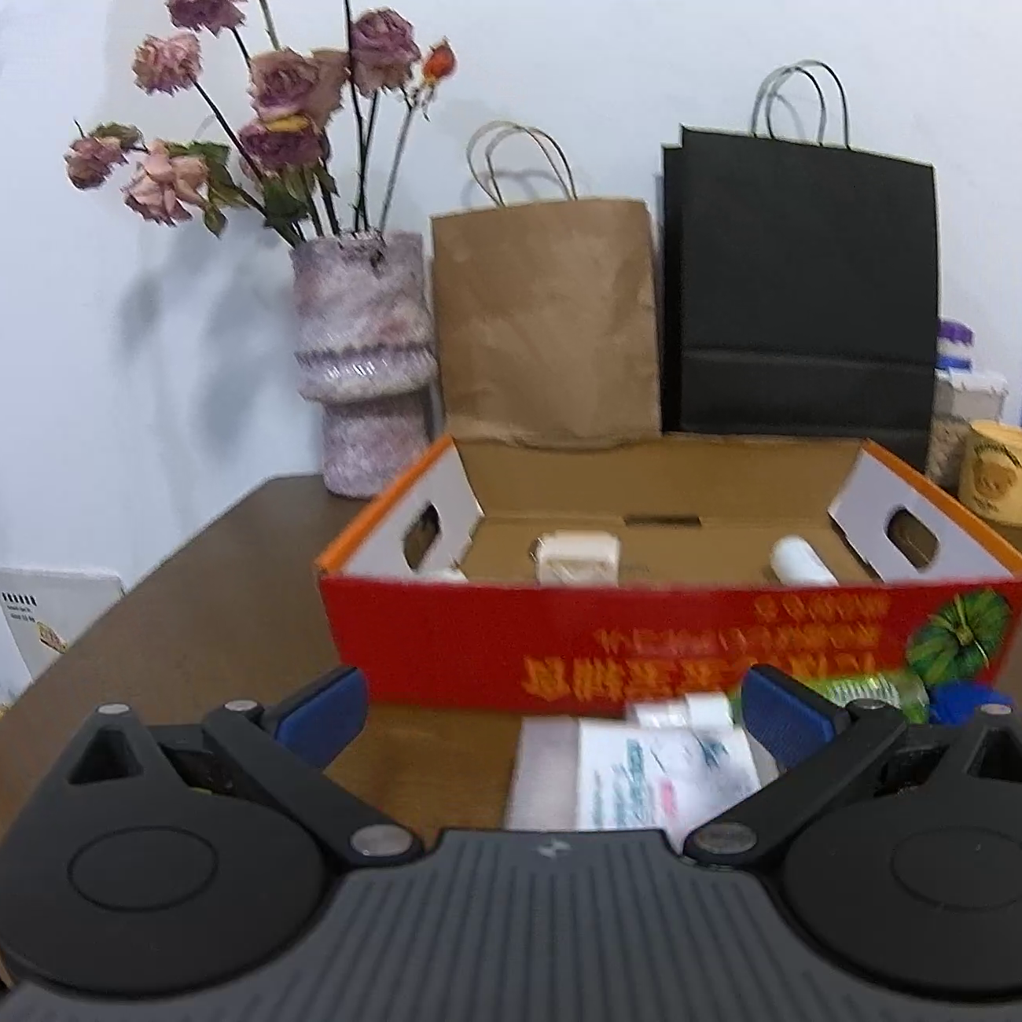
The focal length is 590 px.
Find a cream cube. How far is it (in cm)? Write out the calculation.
Pixel: (576, 557)
Endpoints: (532, 557), (619, 559)
Size in pixels = √((619 − 532)² + (559 − 557)²) = 87 px
True size ≈ 4.7 cm
Distance from the camera = focal length × true size / size in pixels = 590 × 4.7 / 87 = 31.9 cm
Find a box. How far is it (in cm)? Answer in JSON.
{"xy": [669, 629], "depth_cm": 22.6}
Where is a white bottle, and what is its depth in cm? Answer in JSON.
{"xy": [799, 560], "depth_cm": 32.4}
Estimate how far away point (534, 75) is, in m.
0.469
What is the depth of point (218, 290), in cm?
56.4
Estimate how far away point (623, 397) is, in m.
0.523
